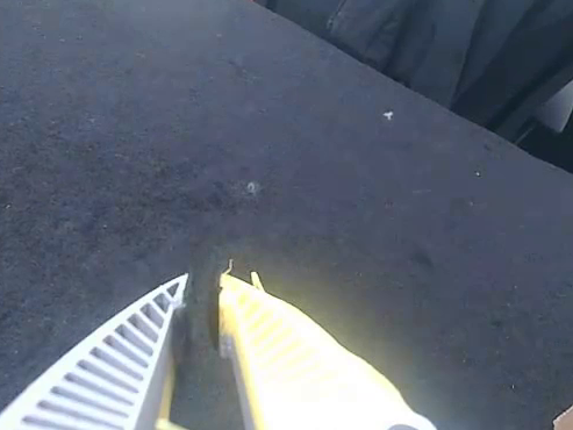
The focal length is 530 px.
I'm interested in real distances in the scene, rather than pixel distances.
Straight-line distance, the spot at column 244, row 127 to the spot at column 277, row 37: 4.4 inches.
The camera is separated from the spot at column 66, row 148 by 9.9 inches.
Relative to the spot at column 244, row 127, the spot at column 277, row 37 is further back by 3.1 inches.
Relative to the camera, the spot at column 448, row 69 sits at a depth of 19.1 inches.
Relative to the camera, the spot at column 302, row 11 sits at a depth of 22.7 inches.
